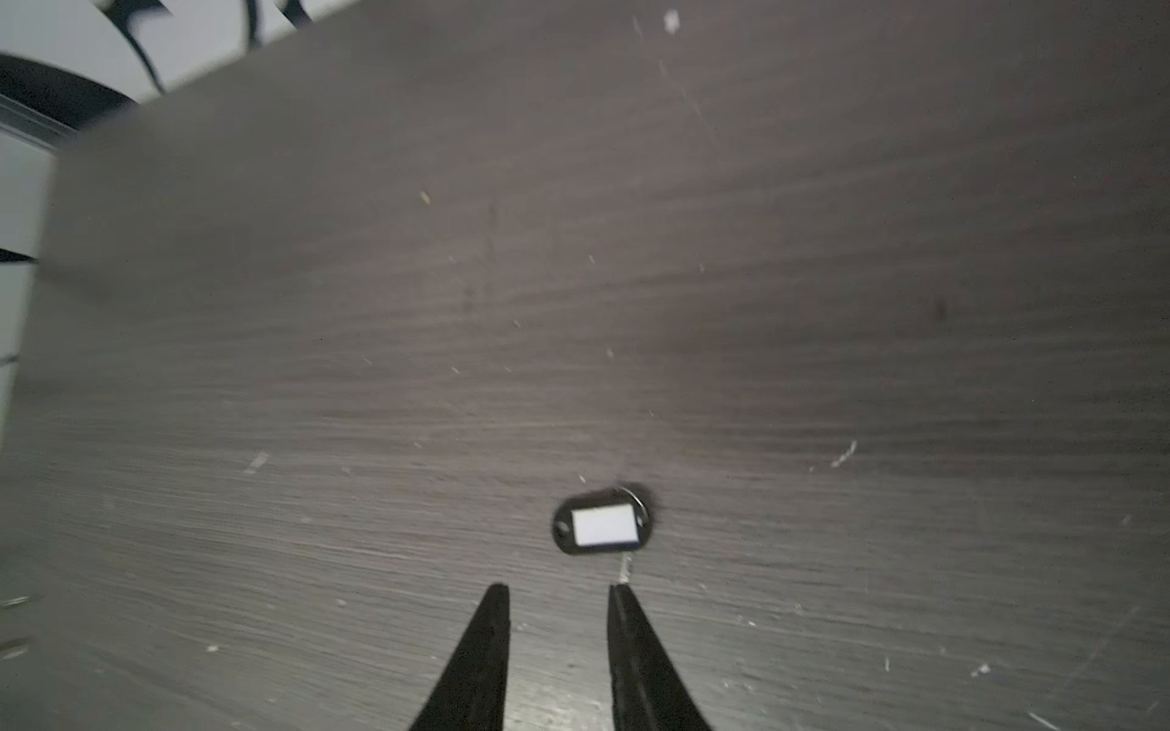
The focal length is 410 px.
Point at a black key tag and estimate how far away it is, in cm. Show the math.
Location: (599, 521)
Endpoints: (552, 526), (650, 514)
Size in pixels = √((650 - 552)² + (526 - 514)²) = 99 px
Real size ≈ 4.7 cm
Depth = focal length × real size / size in pixels = 410 × 4.7 / 99 = 19.5 cm
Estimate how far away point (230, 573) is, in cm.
27.6
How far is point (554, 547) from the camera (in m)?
0.195
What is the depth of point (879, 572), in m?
0.149
